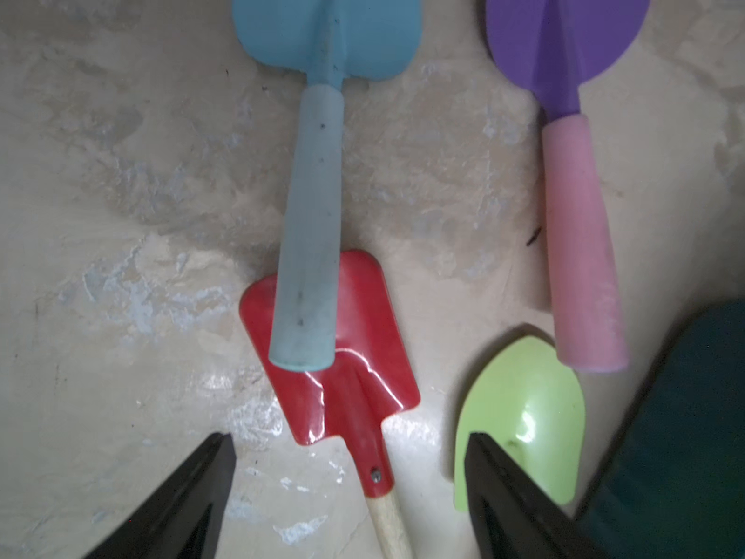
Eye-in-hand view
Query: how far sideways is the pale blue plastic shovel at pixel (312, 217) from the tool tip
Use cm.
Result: 1.4 to the left
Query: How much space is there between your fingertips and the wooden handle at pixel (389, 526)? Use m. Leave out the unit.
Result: 0.092
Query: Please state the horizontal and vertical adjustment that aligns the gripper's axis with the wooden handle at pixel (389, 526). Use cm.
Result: 1.9 to the right, 8.7 down
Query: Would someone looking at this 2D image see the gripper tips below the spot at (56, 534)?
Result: no
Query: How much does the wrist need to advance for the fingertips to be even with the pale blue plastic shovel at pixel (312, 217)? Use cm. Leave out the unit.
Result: 4.6
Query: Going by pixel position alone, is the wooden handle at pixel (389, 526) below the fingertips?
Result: yes
